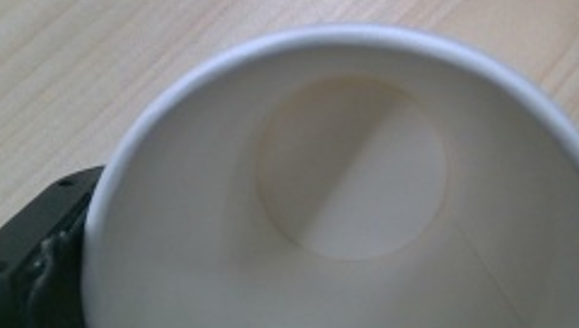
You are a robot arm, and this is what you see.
line length pixel (471, 124) to the paper cup at pixel (355, 256) = 6.0 centimeters
pixel (471, 124)-the paper cup at pixel (355, 256) closer to camera = pixel (471, 124)
depth of pixel (114, 136) = 17.7 centimeters
Euclidean distance pixel (145, 83) to pixel (114, 136) = 2.1 centimeters
distance from camera to pixel (73, 100) = 17.8 centimeters
